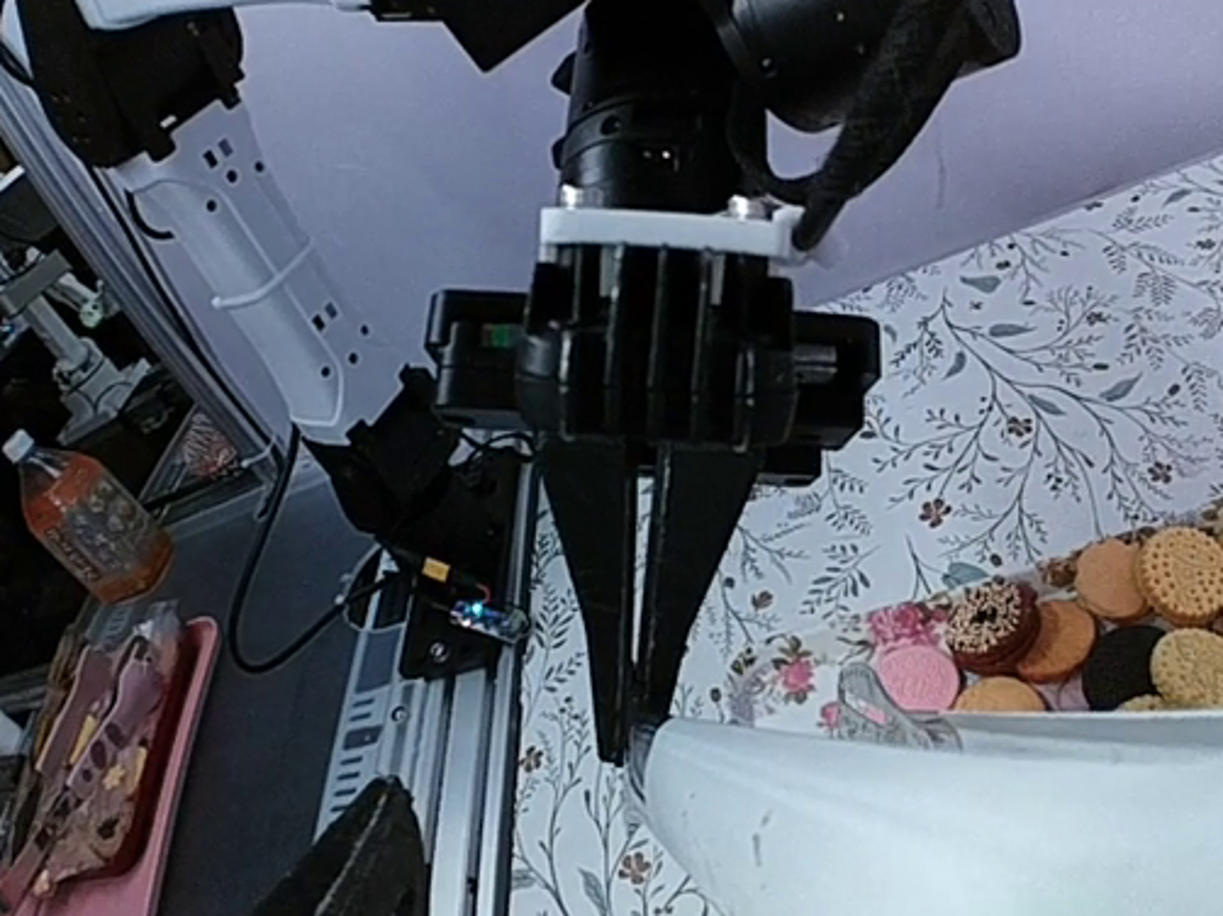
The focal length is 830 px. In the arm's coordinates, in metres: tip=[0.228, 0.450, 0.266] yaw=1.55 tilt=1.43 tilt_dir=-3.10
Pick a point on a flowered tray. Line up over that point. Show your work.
Flowered tray: pixel (783, 685)
Where the gripper would land: below the image
Error right in the image ~ -0.027 m
Error up in the image ~ 0.185 m
Image right, in the arm's axes = (cos(yaw), sin(yaw)) = (cos(1.55), sin(1.55)) = (0.021, 1.000)
Image up, in the arm's axes = (-sin(yaw), cos(yaw)) = (-1.000, 0.021)
Move = error right * image right + error up * image up = -0.027 * (0.021, 1.000) + 0.185 * (-1.000, 0.021) = (-0.186, -0.023) m
Goal = tip + move = (0.228, 0.450) + (-0.186, -0.023) = (0.042, 0.427) m
Length of the move = sqrt((-0.186)**2 + (-0.023)**2) = 0.187 m
Lined up before moving (within 0.02 m)? 0.187 >= 0.02, so no
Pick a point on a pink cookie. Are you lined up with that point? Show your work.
Pink cookie: pixel (919, 673)
Where the gripper would land: below the image
Error right in the image ~ 0.038 m
Error up in the image ~ 0.165 m
Image right, in the arm's axes = (cos(yaw), sin(yaw)) = (cos(1.55), sin(1.55)) = (0.021, 1.000)
Image up, in the arm's axes = (-sin(yaw), cos(yaw)) = (-1.000, 0.021)
Move = error right * image right + error up * image up = 0.038 * (0.021, 1.000) + 0.165 * (-1.000, 0.021) = (-0.164, 0.041) m
Goal = tip + move = (0.228, 0.450) + (-0.164, 0.041) = (0.064, 0.491) m
Length of the move = sqrt((-0.164)**2 + 0.041**2) = 0.169 m
Lined up (within 0.02 m)? 0.169 >= 0.02, so no
